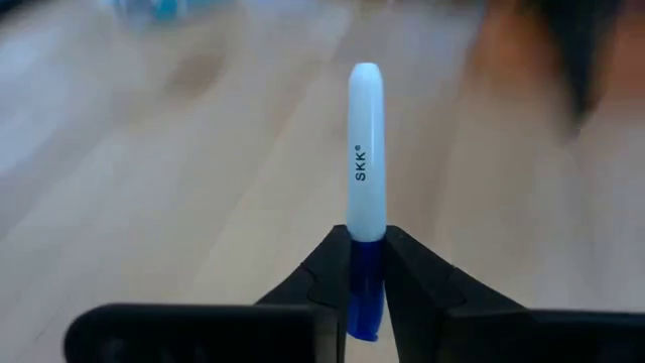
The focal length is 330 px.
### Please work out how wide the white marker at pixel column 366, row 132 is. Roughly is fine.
Approximately 11 mm.

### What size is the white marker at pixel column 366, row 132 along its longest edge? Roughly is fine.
Approximately 54 mm.

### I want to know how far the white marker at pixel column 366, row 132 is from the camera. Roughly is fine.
Approximately 96 mm.

